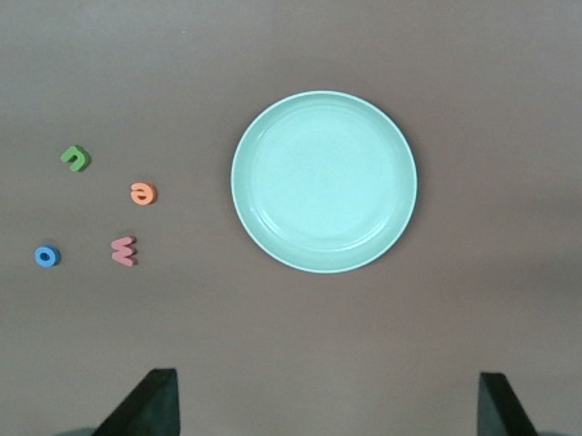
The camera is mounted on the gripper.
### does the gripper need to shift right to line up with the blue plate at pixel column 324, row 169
no

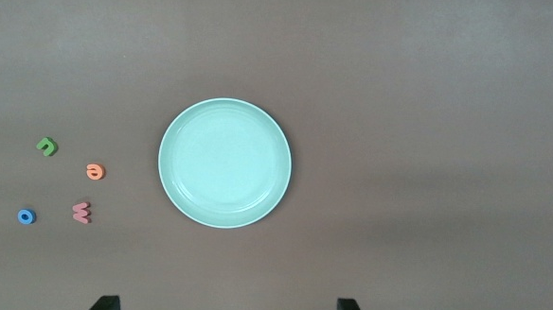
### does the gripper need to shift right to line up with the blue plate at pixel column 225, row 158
no

